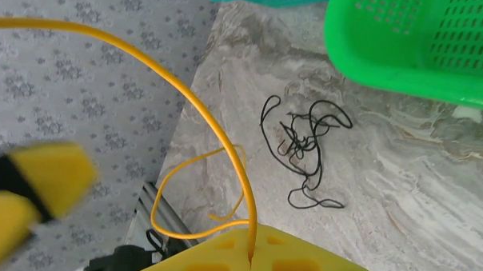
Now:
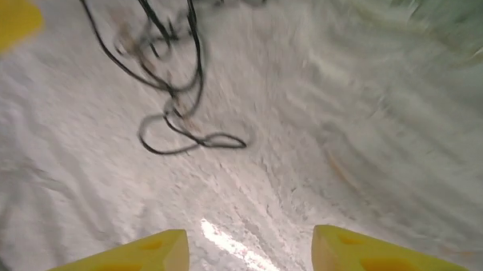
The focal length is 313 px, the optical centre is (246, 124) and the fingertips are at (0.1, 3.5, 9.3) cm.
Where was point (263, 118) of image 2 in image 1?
[353, 191]
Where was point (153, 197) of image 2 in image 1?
[296, 234]
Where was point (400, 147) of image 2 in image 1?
[427, 210]
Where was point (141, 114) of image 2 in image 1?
[290, 188]
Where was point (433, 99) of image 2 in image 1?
[445, 182]
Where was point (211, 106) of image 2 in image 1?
[326, 184]
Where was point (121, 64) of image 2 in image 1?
[279, 160]
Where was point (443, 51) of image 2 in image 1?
[449, 155]
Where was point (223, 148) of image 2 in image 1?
[332, 207]
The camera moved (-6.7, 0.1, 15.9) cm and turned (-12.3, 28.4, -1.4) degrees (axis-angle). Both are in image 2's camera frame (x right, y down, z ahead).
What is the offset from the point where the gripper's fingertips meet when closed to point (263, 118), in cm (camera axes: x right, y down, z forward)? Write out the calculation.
Same point in image 1: (353, 191)
Lens distortion: small
With the camera's turn undone = (353, 191) rotated by (12.3, -28.4, 1.4) degrees = (192, 121)
Shift in x = 192 - 263 = -71 px
Pixels from centre = 192 - 246 = -54 px
Depth = (focal length * move right - pixels from centre * move ahead) / shift = (313 * (-6.7) - (-54) * 15.9) / (-71) = (-2097.1 - (-858.6)) / (-71) = -1238.5 / (-71) = 17.4 cm
Right of the camera = (x - centre x) * depth / focal length = (263 - 246) * 17.4 / 313 = 0.9 cm
Down from the camera = (y - centre y) * depth / focal length = (118 - 124) * 17.4 / 313 = -0.3 cm
From the fingertips = (right, down, depth) - fingertips = (0.9, -0.3, 17.4) - (0.1, 3.5, 9.3) = (0.8, -3.8, 8.1) cm
Between the fingers? no
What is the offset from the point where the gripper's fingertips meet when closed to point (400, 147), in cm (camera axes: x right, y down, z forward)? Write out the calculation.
Same point in image 1: (427, 210)
Lens distortion: small
With the camera's turn undone = (427, 210) rotated by (12.3, -28.4, 1.4) degrees = (251, 135)
Shift in x = 251 - 400 = -149 px
Pixels from centre = 251 - 246 = 5 px
Depth = (focal length * move right - pixels from centre * move ahead) / shift = (313 * (-6.7) - 5 * 15.9) / (-149) = (-2097.1 - 79.5) / (-149) = -2176.6 / (-149) = 14.6 cm
Right of the camera = (x - centre x) * depth / focal length = (400 - 246) * 14.6 / 313 = 7.2 cm
Down from the camera = (y - centre y) * depth / focal length = (147 - 124) * 14.6 / 313 = 1.1 cm
From the fingertips = (right, down, depth) - fingertips = (7.2, 1.1, 14.6) - (0.1, 3.5, 9.3) = (7.1, -2.4, 5.3) cm
Between the fingers? no
